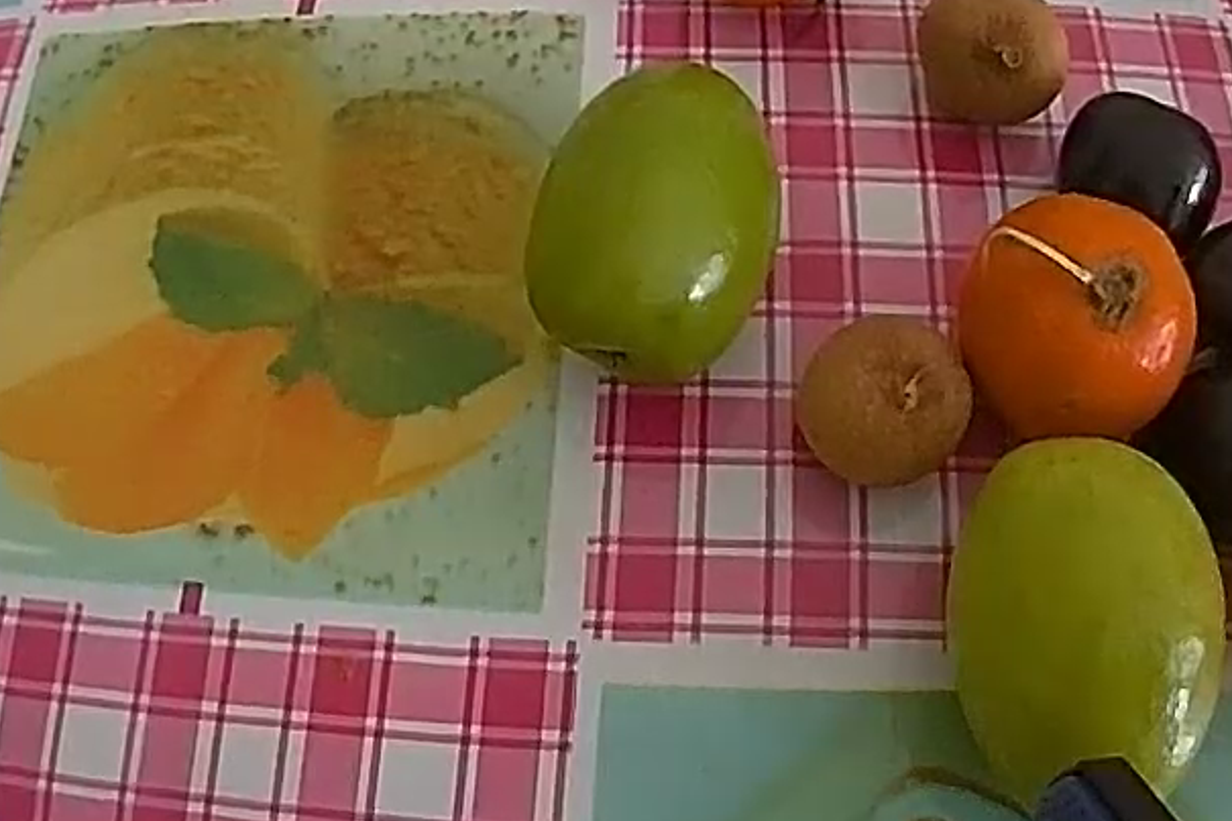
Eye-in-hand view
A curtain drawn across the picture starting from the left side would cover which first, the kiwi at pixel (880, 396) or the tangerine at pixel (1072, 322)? The kiwi
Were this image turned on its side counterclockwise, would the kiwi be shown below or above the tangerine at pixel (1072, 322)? Below
